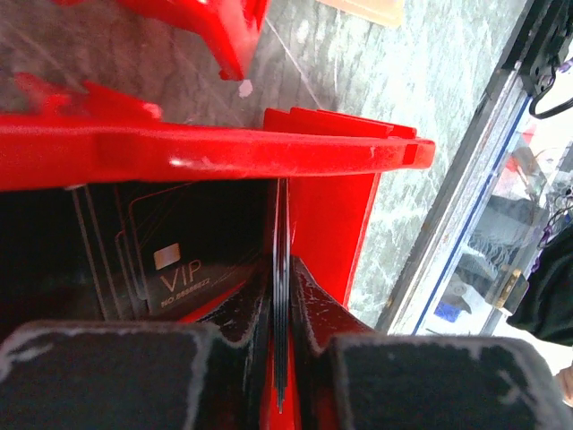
I'm trying to figure out if the spot at pixel 508,305 or the spot at pixel 365,192 is closer to the camera. Which?
=> The spot at pixel 365,192
Depth to the spot at pixel 364,129, please.
=> 4.6 inches
Distance from camera: which is greater, the spot at pixel 199,50 or the spot at pixel 237,221?
=> The spot at pixel 237,221
Give the depth of the spot at pixel 480,286 relative to the camera.
=> 21.0 inches
